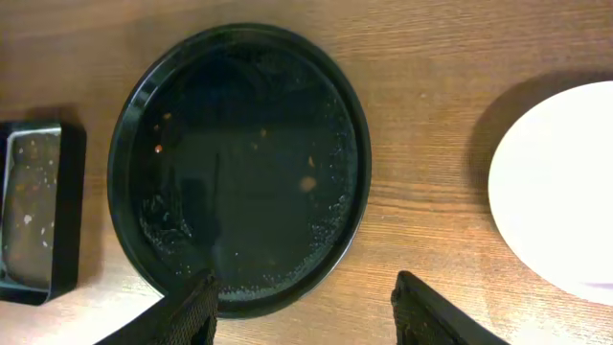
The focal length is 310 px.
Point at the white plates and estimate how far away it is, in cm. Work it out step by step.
Pixel: (556, 193)
Edges: (550, 97), (550, 282)
Size in the image = 282 − 97 = 185 px
Real size ≈ 16.9 cm
Distance = focal length × real size ÷ size in the image = 310 × 16.9 ÷ 185 = 28.3 cm
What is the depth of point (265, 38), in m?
0.392
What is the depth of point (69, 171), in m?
0.464
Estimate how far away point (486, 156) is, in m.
0.316
